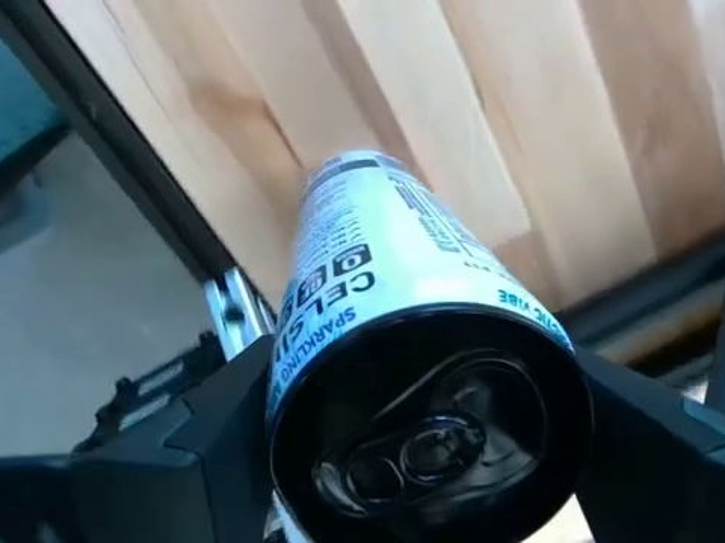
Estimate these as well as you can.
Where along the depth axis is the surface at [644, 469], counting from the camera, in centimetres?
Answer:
approximately 6.9 centimetres
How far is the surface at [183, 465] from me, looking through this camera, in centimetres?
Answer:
approximately 5.6 centimetres
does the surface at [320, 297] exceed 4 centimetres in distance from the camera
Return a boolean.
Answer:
true
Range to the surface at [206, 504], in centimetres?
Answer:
approximately 6.3 centimetres
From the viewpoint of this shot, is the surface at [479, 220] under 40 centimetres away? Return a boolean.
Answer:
true
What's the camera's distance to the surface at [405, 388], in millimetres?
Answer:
approximately 73 millimetres
